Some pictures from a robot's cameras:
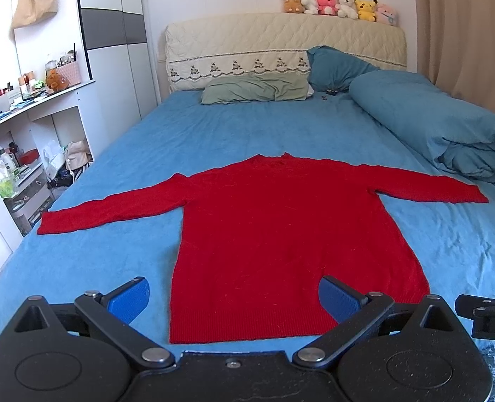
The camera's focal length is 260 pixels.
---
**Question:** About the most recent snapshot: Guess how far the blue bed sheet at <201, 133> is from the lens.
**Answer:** Approx. 102.3 cm

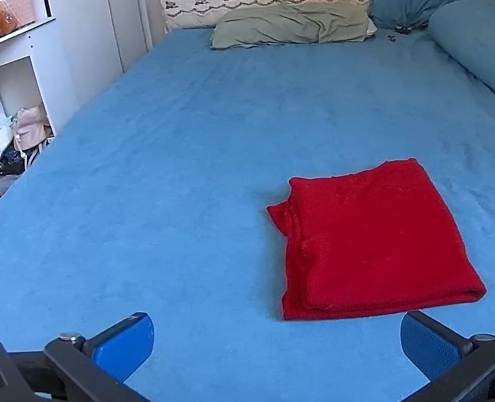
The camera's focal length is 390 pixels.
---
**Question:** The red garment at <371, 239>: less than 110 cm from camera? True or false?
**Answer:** True

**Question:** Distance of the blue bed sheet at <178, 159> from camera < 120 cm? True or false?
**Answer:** True

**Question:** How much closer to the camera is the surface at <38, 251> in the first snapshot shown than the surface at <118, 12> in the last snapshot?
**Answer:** 115.4 cm

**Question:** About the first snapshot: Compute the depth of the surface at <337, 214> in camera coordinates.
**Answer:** Approx. 52.6 cm

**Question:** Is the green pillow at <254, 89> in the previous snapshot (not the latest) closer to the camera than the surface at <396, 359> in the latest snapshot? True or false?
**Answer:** False

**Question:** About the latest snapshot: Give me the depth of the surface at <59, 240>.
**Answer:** Approx. 55.5 cm

